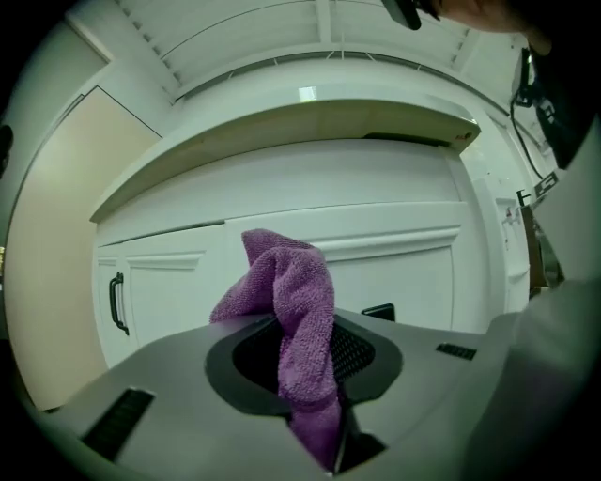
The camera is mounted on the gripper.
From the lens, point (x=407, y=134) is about 13.6 centimetres away.
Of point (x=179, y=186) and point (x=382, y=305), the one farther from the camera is point (x=179, y=186).
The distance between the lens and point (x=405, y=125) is 12.2 centimetres.
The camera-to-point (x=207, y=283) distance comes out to 13.3 centimetres.
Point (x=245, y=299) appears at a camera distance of 8.2 centimetres.
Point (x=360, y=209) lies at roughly 12.6 centimetres from the camera.
